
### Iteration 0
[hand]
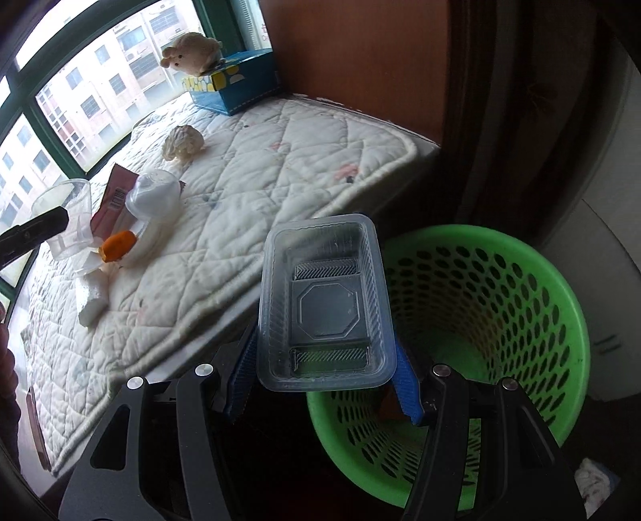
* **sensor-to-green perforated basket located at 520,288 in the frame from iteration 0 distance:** 212mm

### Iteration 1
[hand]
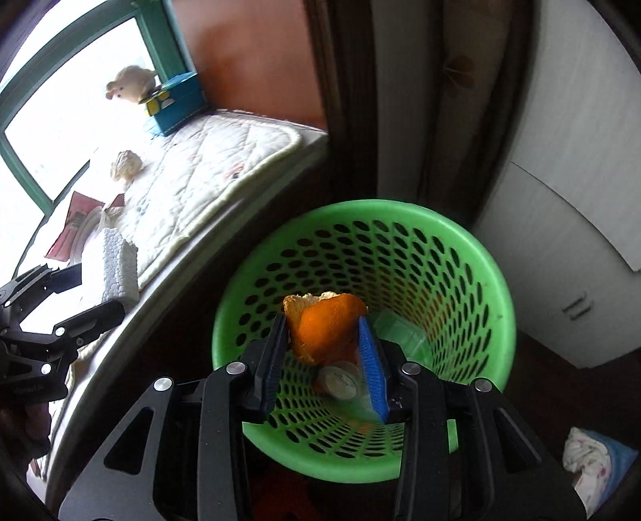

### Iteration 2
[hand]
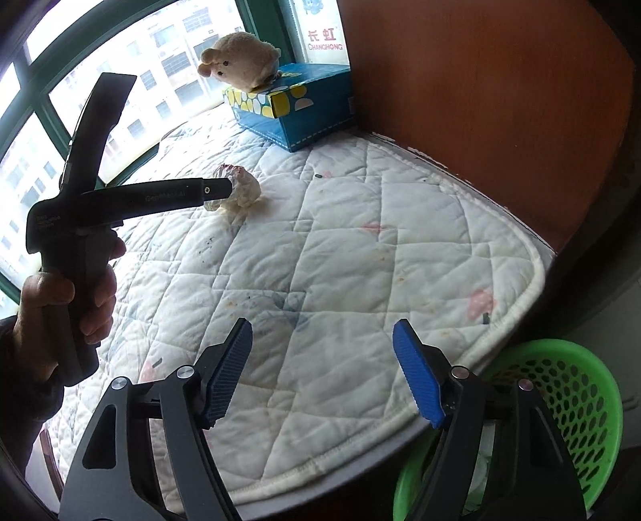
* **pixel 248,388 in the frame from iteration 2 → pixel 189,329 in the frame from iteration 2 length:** 81mm

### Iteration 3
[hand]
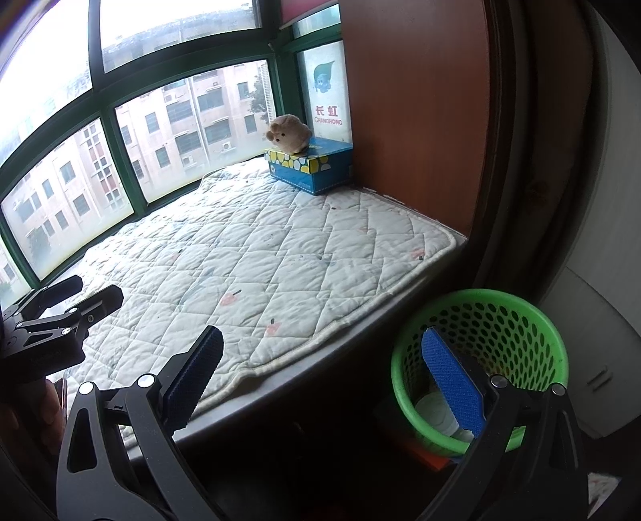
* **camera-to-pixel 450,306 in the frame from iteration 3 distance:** 365mm
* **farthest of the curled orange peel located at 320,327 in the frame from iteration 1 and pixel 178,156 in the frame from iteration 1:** pixel 178,156 in the frame from iteration 1
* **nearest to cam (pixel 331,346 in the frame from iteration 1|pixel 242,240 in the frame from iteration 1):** pixel 331,346 in the frame from iteration 1
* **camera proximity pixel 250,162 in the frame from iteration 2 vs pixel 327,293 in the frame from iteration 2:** pixel 327,293 in the frame from iteration 2
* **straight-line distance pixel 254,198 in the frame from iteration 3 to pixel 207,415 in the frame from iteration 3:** 499mm
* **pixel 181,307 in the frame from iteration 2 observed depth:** 207mm
